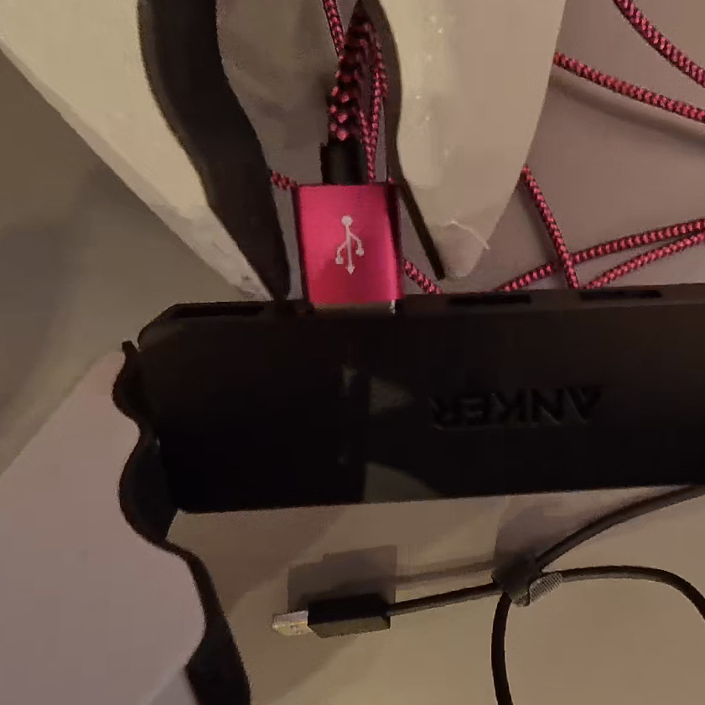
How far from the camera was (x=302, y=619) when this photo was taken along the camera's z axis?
0.738ft

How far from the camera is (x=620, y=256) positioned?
0.211m

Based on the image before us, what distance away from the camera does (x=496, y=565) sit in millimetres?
223

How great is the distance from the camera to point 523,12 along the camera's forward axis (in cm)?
7.3

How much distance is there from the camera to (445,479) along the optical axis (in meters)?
0.105

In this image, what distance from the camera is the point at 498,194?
8.9cm

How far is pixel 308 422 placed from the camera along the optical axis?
10.6cm

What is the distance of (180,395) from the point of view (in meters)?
0.108
